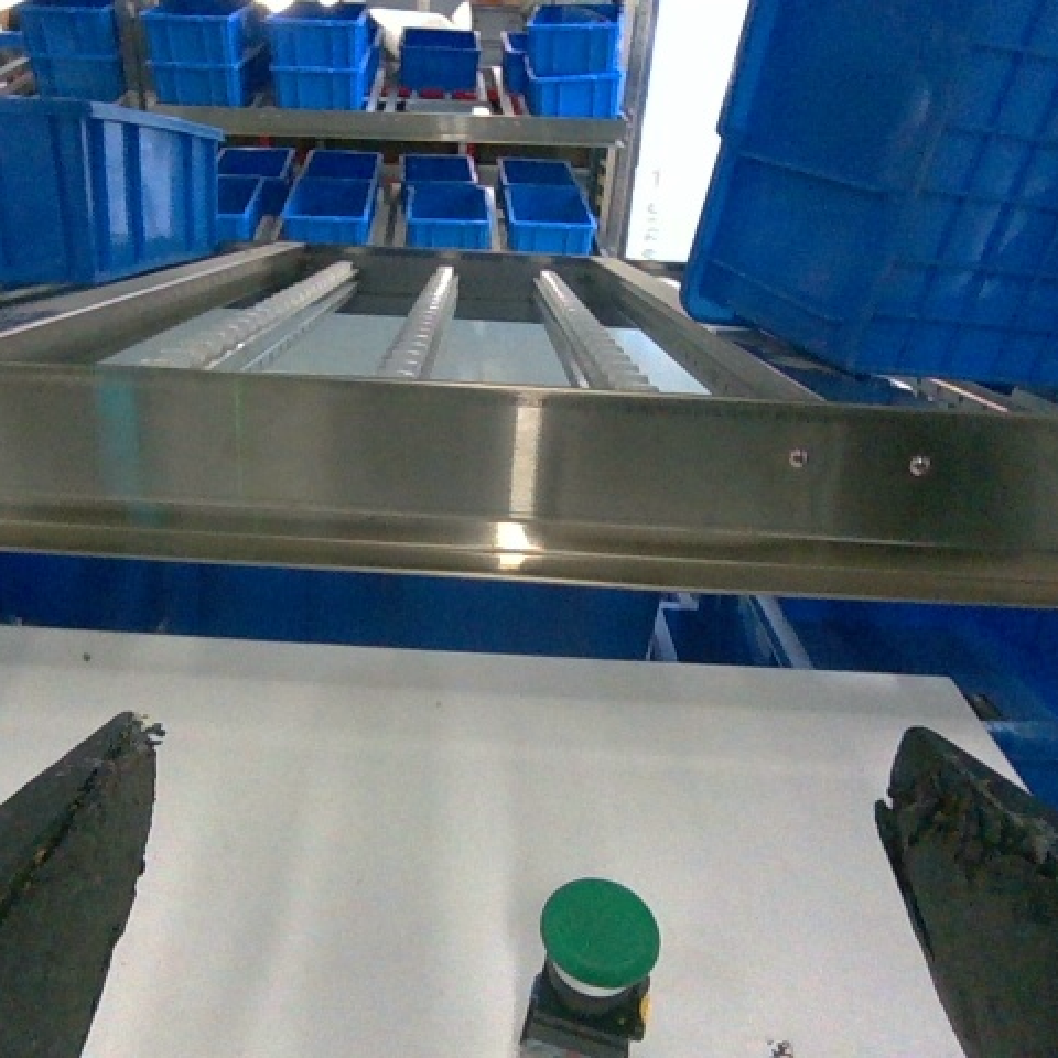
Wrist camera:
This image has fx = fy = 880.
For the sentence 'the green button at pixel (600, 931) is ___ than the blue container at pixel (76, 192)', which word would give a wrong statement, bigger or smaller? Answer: Bigger
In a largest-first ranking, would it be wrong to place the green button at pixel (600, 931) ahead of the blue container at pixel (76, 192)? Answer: Yes
